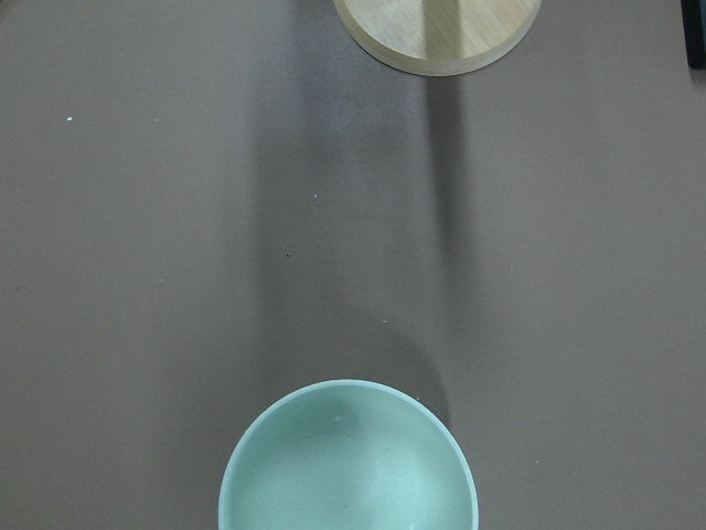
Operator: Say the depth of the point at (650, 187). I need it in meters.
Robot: 0.343 m
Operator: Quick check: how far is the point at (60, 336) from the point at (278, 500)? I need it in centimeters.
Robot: 18.0 cm
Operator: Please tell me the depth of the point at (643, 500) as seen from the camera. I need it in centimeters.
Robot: 31.7 cm
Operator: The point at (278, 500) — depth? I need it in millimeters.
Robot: 312 mm
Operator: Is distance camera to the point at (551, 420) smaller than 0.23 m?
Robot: no
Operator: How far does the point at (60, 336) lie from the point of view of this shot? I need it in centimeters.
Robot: 33.8 cm
